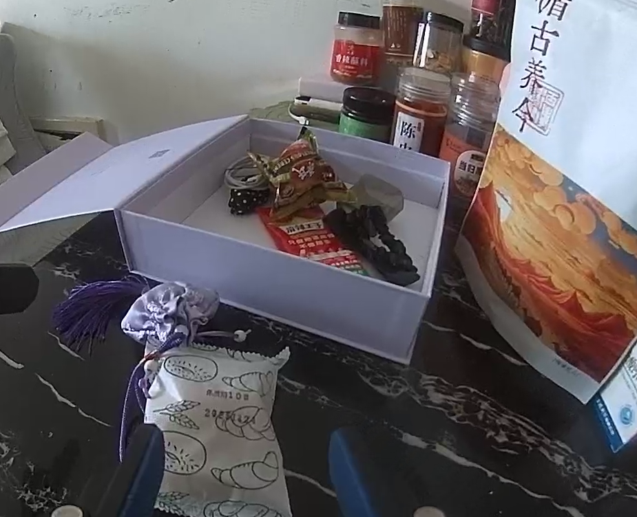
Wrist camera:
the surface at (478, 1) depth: 18.2 inches
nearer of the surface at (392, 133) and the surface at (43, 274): the surface at (43, 274)
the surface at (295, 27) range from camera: 24.5 inches
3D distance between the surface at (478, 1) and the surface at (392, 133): 9.5 inches
